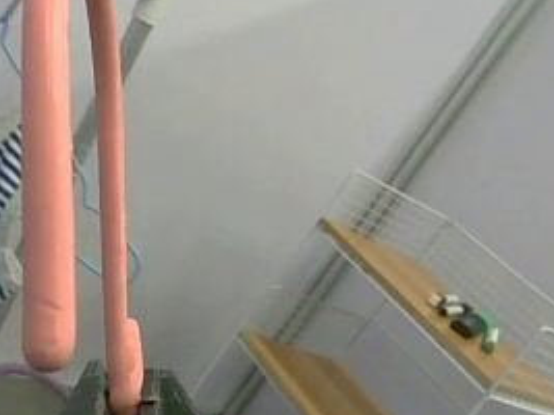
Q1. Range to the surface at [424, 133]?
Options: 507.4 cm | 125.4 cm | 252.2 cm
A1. 125.4 cm

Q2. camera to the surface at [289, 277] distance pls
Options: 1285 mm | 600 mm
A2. 1285 mm

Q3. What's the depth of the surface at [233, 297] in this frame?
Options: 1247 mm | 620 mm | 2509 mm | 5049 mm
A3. 1247 mm

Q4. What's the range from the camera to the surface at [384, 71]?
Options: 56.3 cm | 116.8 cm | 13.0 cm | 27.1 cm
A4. 116.8 cm

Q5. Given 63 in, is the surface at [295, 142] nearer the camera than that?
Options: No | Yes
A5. Yes

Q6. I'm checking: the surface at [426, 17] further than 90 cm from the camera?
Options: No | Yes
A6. Yes

